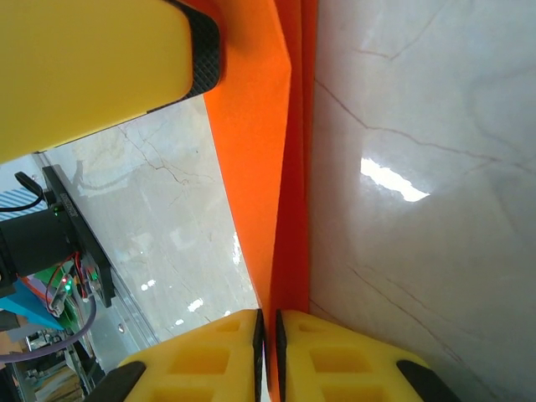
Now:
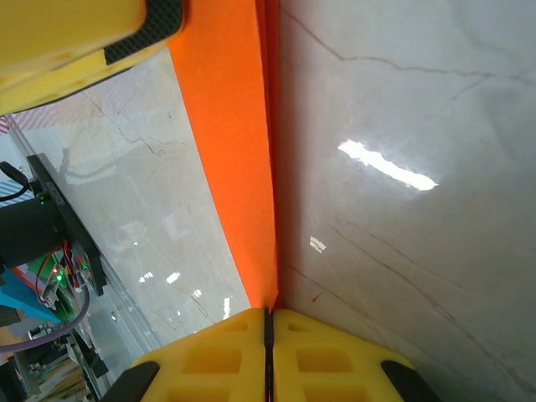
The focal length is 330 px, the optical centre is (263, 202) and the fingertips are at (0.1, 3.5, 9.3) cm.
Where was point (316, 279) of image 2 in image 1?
[333, 312]
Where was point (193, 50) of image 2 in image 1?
[225, 101]
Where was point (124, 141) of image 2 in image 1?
[148, 166]
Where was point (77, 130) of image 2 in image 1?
[99, 149]
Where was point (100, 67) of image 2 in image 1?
[137, 115]
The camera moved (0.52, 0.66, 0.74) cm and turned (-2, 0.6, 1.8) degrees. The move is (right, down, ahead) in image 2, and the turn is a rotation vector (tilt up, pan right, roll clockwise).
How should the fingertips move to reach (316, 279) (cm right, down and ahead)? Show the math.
In image 1: (333, 312)
Lens distortion: small
Corrected for the turn = (333, 312) rotated by (2, -0.6, -1.8) degrees = (332, 297)
Parallax in y = 297 - 279 = 18 px
Pixels from centre = 297 - 202 = 95 px
Depth = (focal length * move down - pixels from centre * move ahead) / parallax = (330 * 0.66 - 95 * 0.74) / 18 = (217.8 - 70.3) / 18 = 147.5 / 18 = 8.2 cm
Right of the camera = (x - centre x) * depth / focal length = (316 - 263) * 8.2 / 330 = 1.3 cm
Down from the camera = (y - centre y) * depth / focal length = (279 - 202) * 8.2 / 330 = 1.9 cm
Offset = (right, down, depth) - fingertips = (1.3, 1.9, 8.2) - (0.1, 3.5, 9.3) = (1.2, -1.6, -1.1) cm
Would the fingertips close on that exact spot? no
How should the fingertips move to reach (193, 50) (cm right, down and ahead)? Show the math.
In image 1: (225, 101)
Lens distortion: small
Corrected for the turn = (225, 101) rotated by (2, -0.6, -1.8) degrees = (218, 89)
Parallax in y = 89 - 50 = 39 px
Pixels from centre = 89 - 202 = -113 px
Depth = (focal length * move down - pixels from centre * move ahead) / parallax = (330 * 0.66 - (-113) * 0.74) / 39 = (217.8 - (-83.62)) / 39 = 301.42 / 39 = 7.7 cm
Right of the camera = (x - centre x) * depth / focal length = (193 - 263) * 7.7 / 330 = -1.6 cm
Down from the camera = (y - centre y) * depth / focal length = (50 - 202) * 7.7 / 330 = -3.5 cm
Offset = (right, down, depth) - fingertips = (-1.6, -3.5, 7.7) - (0.1, 3.5, 9.3) = (-1.7, -7.0, -1.6) cm
Would the fingertips close on that exact spot? no
